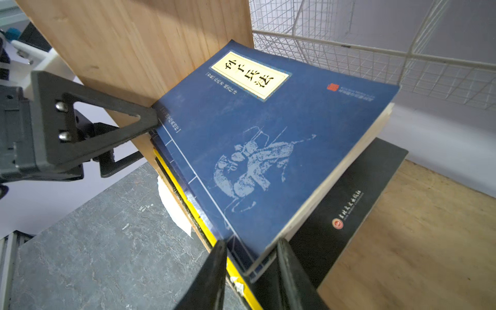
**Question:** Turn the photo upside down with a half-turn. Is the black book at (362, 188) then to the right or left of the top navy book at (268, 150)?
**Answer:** left

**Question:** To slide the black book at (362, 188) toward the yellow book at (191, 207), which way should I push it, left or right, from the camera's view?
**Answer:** left

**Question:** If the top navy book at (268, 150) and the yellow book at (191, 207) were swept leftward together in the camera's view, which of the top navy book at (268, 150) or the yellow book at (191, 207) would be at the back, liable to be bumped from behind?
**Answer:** the top navy book

